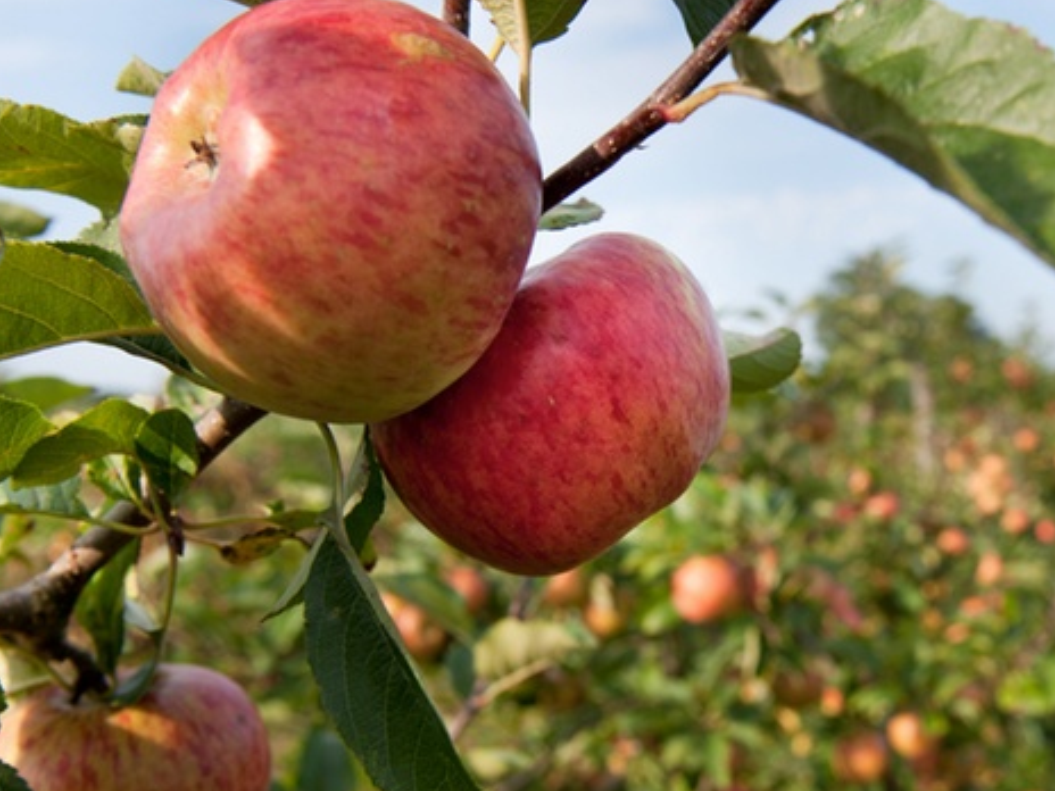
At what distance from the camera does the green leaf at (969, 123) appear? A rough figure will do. Maybe 21 centimeters.
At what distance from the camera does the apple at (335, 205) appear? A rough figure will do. Maybe 24 centimeters.
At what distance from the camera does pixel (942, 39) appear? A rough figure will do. Maybe 22 centimeters.
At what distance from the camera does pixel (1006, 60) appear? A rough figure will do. Maybe 21 centimeters.
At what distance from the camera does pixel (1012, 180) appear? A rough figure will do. Maybe 20 centimeters.
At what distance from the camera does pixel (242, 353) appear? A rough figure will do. Maybe 24 centimeters.
